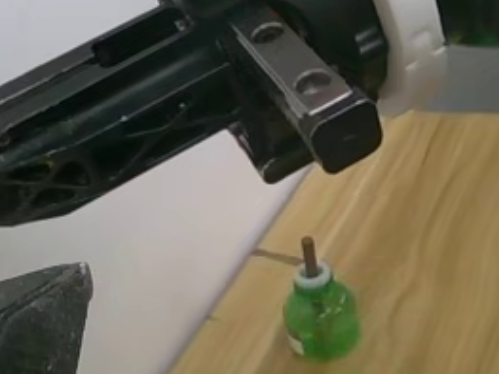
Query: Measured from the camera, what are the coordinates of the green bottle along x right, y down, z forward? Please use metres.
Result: (0.021, 0.049, 0.441)
